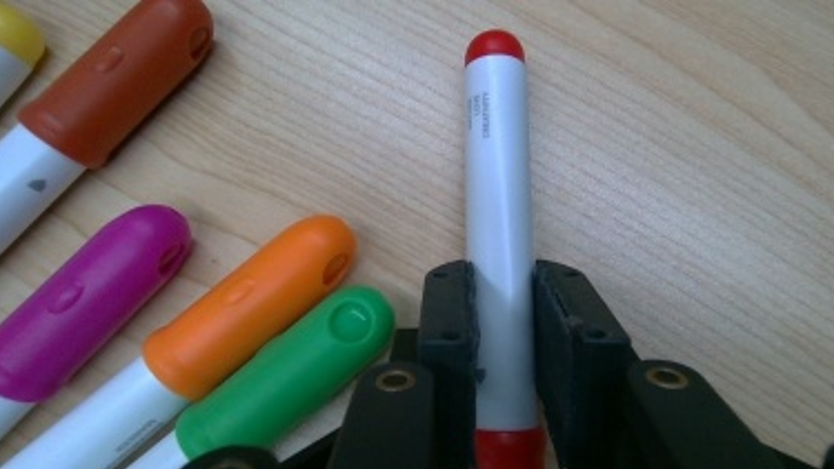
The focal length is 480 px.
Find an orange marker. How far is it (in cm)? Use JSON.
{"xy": [196, 350], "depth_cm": 9.7}
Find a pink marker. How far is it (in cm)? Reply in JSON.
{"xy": [92, 294], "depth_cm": 10.0}
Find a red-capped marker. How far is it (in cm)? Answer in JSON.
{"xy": [107, 92], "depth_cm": 10.8}
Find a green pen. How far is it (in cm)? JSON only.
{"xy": [312, 361], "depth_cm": 9.8}
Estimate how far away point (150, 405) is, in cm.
9.6
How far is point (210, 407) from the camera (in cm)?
9.5
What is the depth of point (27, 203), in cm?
10.8
